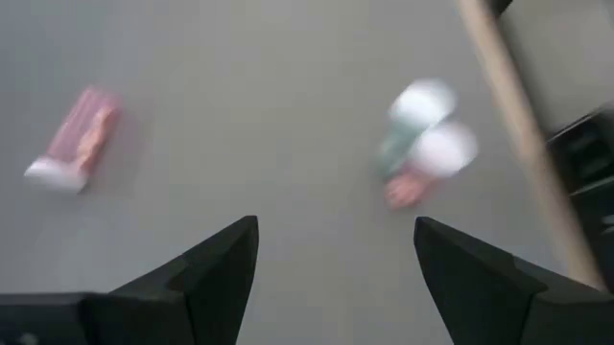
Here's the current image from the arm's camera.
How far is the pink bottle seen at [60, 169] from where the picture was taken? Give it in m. From where the picture was taken, the pink bottle seen at [60, 169] is about 0.178 meters away.
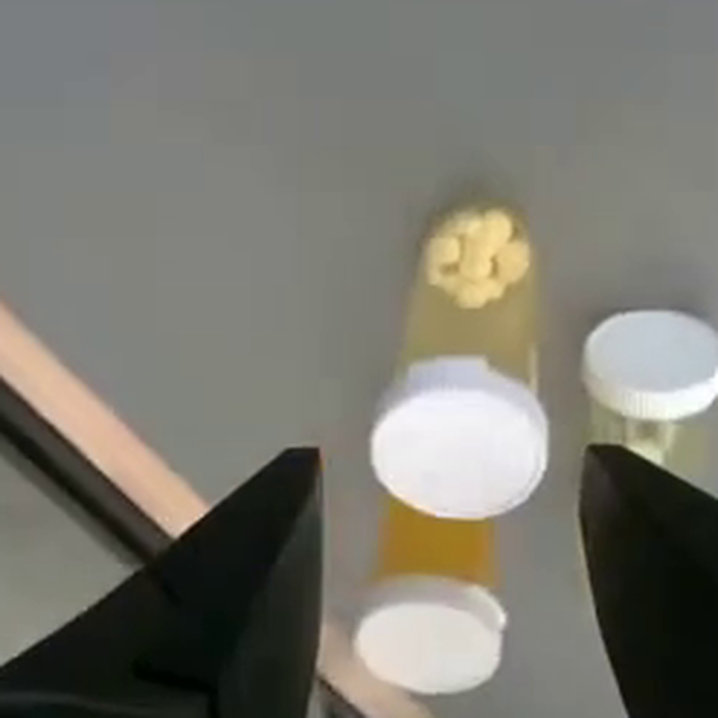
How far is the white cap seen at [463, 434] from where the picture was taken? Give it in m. From where the picture was taken, the white cap seen at [463, 434] is about 0.136 meters away.
